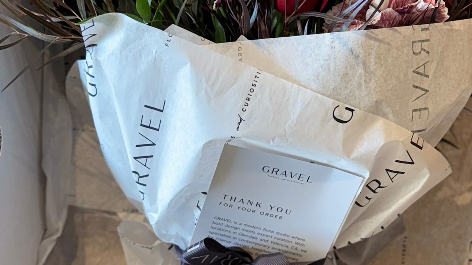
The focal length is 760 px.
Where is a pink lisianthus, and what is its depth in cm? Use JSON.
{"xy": [392, 5], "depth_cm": 46.5}
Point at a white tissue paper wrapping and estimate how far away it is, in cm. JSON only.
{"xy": [175, 174], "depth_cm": 50.6}
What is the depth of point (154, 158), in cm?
51.5
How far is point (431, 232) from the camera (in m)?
0.64
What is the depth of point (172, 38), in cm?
47.5
